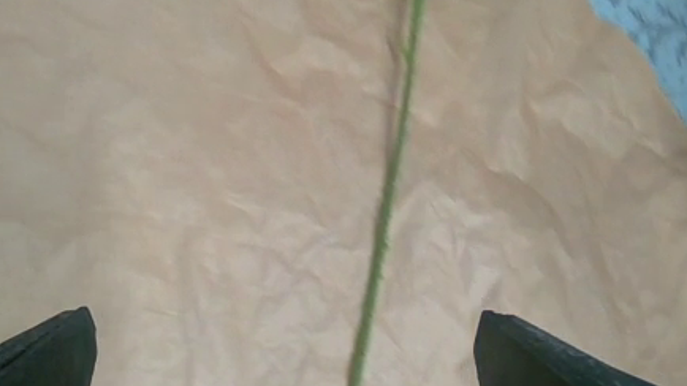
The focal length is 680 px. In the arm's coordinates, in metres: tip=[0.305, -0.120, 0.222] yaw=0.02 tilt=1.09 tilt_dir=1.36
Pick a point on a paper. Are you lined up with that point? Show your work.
Paper: pixel (27, 113)
Where the gripper would land if lowered vertically: (130, 343)
Gap right in the picture ≈ -0.054 m
Gap up in the picture ≈ 0.109 m
Picture right, in the arm's axes = (cos(yaw), sin(yaw)) = (cos(0.02), sin(0.02)) = (1.000, 0.020)
Picture up, in the arm's axes = (-sin(yaw), cos(yaw)) = (-0.020, 1.000)
Move = gap right × picture right + gap up × picture up = -0.054 × (1.000, 0.020) + 0.109 × (-0.020, 1.000) = (-0.056, 0.108) m
Target = tip + move = (0.305, -0.120) + (-0.056, 0.108) = (0.249, -0.012) m
Distance to move = √((-0.056)² + 0.108²) = 0.122 m
Lined up (within 0.02 m)? 0.122 ≥ 0.02, so no
